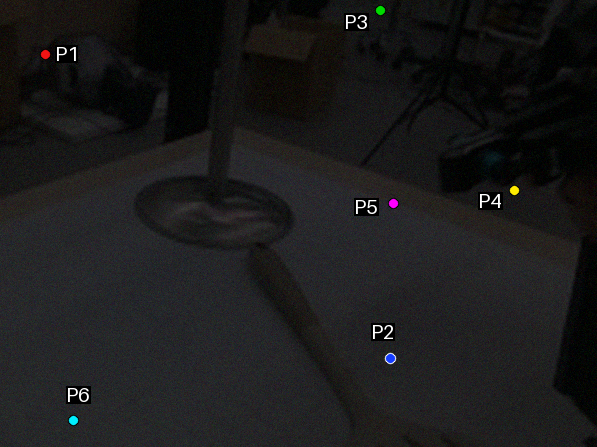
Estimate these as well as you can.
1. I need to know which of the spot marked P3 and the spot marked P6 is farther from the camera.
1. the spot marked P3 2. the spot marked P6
1.
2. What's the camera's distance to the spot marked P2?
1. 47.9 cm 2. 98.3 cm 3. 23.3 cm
1.
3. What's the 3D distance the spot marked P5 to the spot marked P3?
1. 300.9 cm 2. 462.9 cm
2.
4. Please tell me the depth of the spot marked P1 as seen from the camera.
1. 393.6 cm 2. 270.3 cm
2.
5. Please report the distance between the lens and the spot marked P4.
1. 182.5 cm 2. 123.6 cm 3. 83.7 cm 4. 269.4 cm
4.
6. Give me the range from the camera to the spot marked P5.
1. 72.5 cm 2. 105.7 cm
1.
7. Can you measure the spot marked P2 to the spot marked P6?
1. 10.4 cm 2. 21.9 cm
2.
